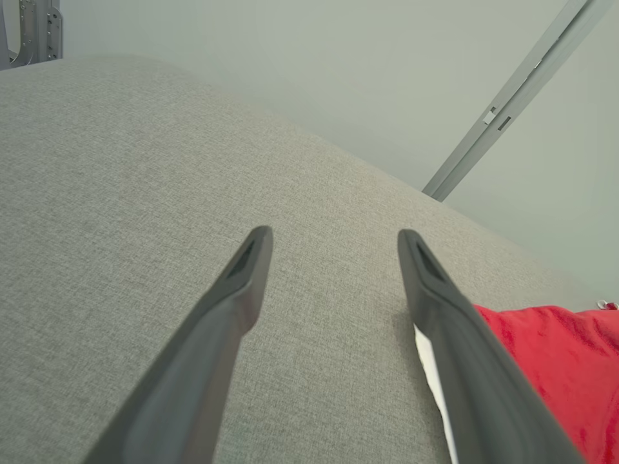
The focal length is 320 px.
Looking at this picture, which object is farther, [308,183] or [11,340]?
[308,183]

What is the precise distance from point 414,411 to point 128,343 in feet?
0.585

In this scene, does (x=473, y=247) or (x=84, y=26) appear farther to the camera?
(x=84, y=26)

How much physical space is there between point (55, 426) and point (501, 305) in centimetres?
35.9

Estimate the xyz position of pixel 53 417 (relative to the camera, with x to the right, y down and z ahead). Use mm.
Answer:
(-114, 82, 141)

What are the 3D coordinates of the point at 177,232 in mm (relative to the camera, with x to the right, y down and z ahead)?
(-92, 0, 225)

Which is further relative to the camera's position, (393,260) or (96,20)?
(96,20)

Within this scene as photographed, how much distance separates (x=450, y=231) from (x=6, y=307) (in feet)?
1.359

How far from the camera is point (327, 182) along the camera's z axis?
351mm

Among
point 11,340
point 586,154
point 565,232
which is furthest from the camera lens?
point 565,232

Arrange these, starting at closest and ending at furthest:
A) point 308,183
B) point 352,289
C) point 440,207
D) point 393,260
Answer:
point 352,289
point 393,260
point 308,183
point 440,207

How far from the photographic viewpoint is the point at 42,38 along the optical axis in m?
0.711

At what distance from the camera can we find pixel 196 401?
0.060 m

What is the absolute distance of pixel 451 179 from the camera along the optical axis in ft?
2.460

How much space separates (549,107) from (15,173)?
0.858m

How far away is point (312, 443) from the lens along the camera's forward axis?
17.3 centimetres

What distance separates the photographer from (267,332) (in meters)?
0.201

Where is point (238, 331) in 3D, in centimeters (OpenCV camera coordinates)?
(-1.7, 2.4, 7.8)

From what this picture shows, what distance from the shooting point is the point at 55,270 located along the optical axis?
0.178 m

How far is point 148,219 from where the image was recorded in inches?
8.78

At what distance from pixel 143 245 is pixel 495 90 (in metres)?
0.719

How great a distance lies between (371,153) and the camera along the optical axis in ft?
2.439

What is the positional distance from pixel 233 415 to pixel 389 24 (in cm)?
68.7
